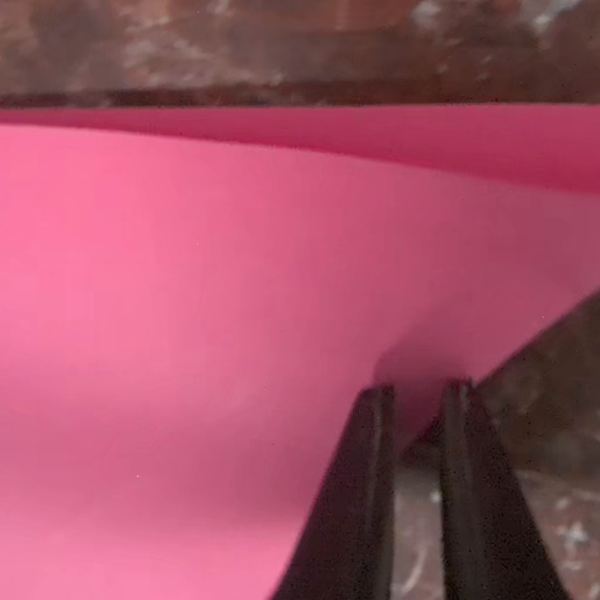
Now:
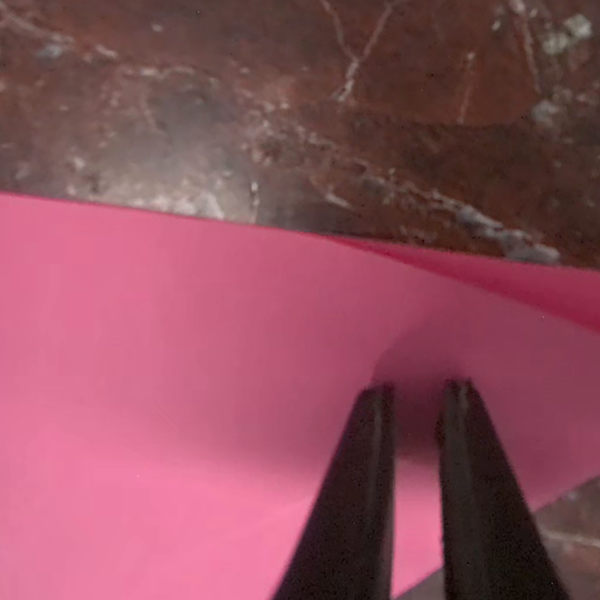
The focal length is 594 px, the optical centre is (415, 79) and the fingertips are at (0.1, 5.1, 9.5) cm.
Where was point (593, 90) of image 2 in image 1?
out of view
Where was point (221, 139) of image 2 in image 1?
[104, 58]
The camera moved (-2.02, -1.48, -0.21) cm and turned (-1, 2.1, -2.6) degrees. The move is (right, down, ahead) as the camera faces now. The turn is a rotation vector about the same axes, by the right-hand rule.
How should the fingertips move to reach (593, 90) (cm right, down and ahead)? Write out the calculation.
Match in image 1: out of view, so can't triangulate
Estimated depth ~ 8.7 cm
Right of the camera = (x - centre x) * depth / focal length = (593 - 415) * 8.7 / 594 = 2.6 cm
Down from the camera = (y - centre y) * depth / focal length = (90 - 79) * 8.7 / 594 = 0.2 cm
Offset = (right, down, depth) - fingertips = (2.6, 0.2, 8.7) - (0.1, 5.1, 9.5) = (2.5, -4.9, -0.8) cm
If I closed now, would that point be between the fingertips? no
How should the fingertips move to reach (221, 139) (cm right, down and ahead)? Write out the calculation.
Match in image 1: (104, 58)
Lens distortion: small
With the camera's turn undone = (104, 58) rotated by (1, -2.1, 2.6) degrees = (77, 32)
Shift in x = 77 - 221 = -144 px
Pixels from centre = 77 - 415 = -338 px
Depth = (focal length * move right - pixels from centre * move ahead) / shift = (594 * (-2.02) - (-338) * (-0.21)) / (-144) = (-1199.88 - 70.98) / (-144) = -1270.86 / (-144) = 8.8 cm
Right of the camera = (x - centre x) * depth / focal length = (221 - 415) * 8.8 / 594 = -2.9 cm
Down from the camera = (y - centre y) * depth / focal length = (139 - 79) * 8.8 / 594 = 0.9 cm
Offset = (right, down, depth) - fingertips = (-2.9, 0.9, 8.8) - (0.1, 5.1, 9.5) = (-3.0, -4.2, -0.7) cm
If I closed now, would that point be between the fingertips? no
